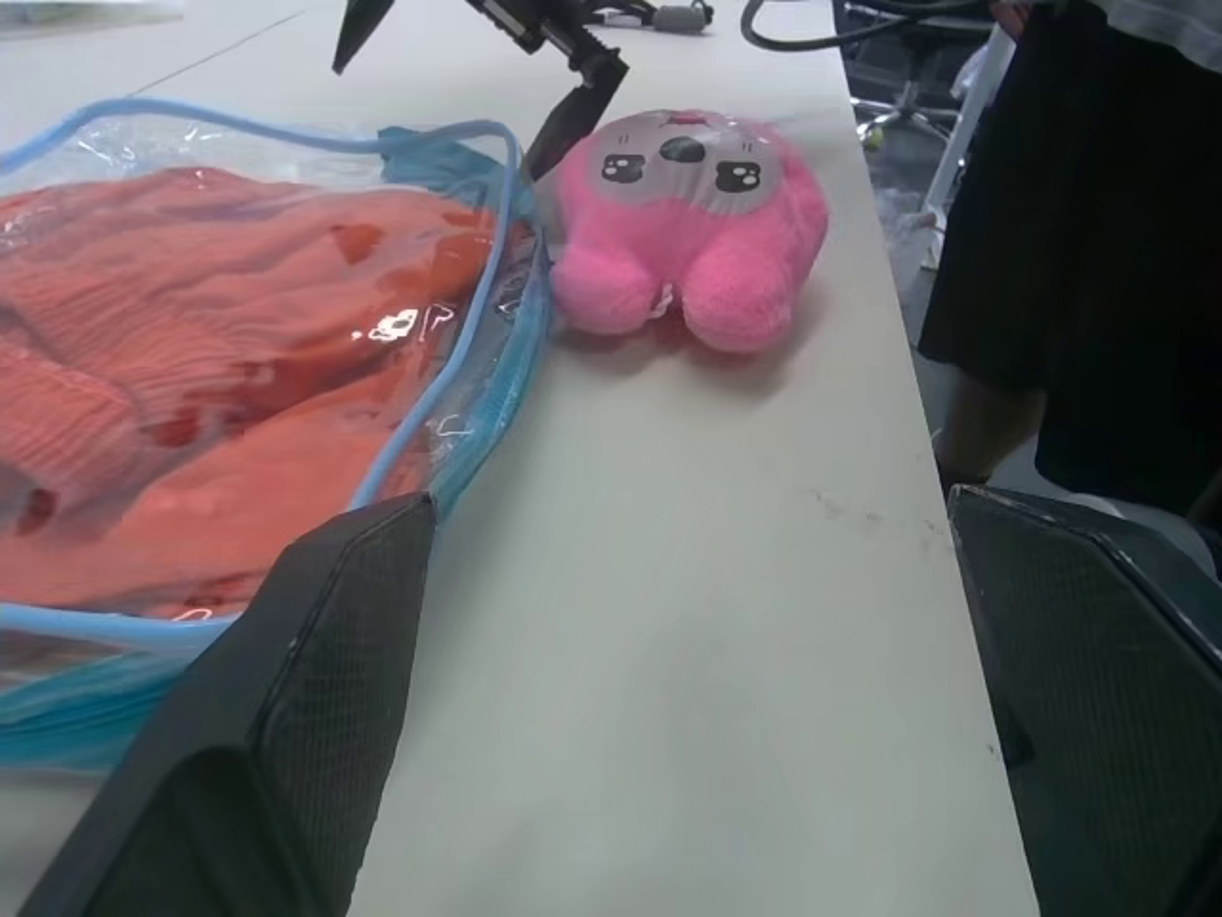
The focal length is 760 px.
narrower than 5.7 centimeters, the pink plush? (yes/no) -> no
